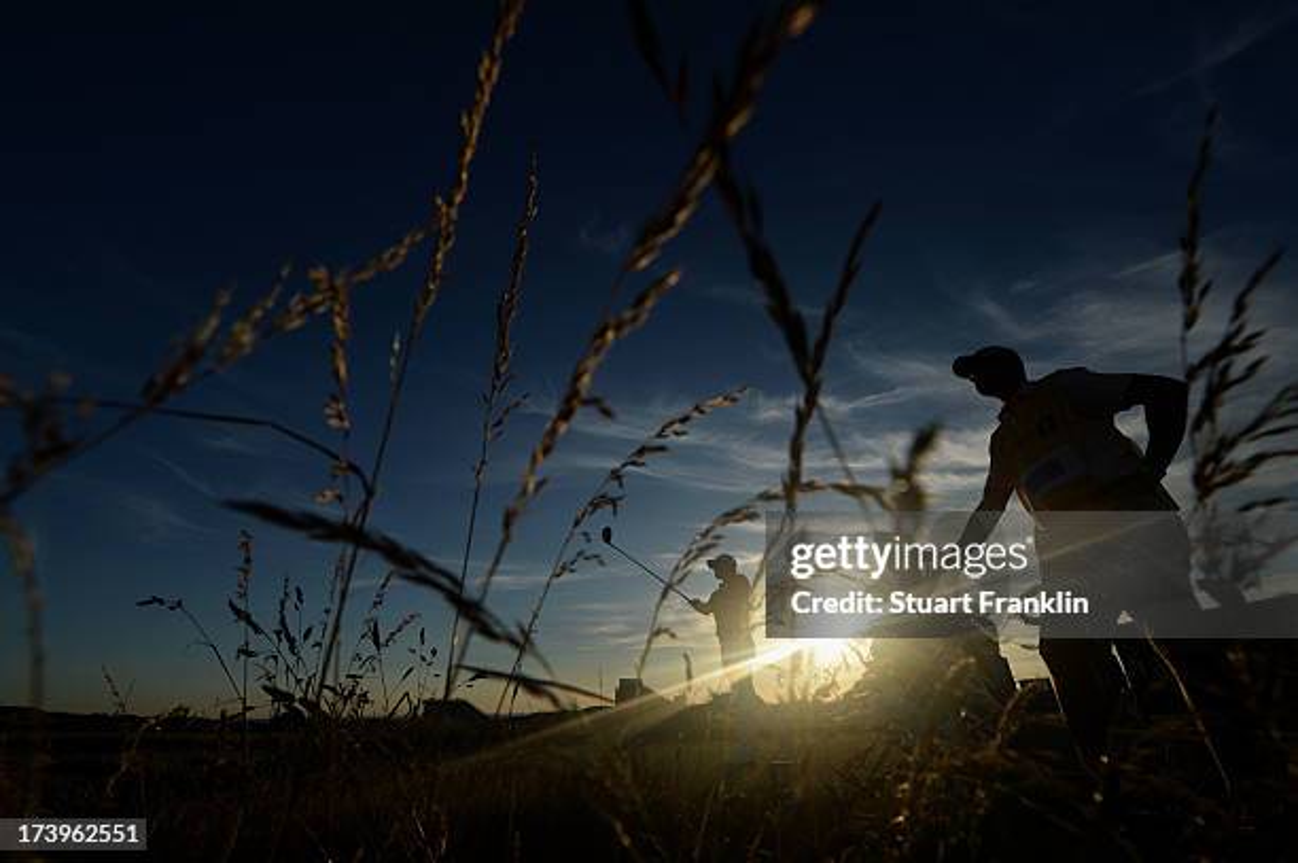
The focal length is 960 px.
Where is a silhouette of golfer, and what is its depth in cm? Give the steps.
Location: (1089, 478)
Opposite edges: (1063, 372), (1097, 762)
Size in pixels = √((1097 - 1063)² + (762 - 372)²) = 391 px
True size ≈ 145.0 cm
Depth = focal length × true size / size in pixels = 960 × 145.0 / 391 = 356.0 cm
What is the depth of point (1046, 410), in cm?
382.5
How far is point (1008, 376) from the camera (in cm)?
404.3
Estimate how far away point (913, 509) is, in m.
1.33
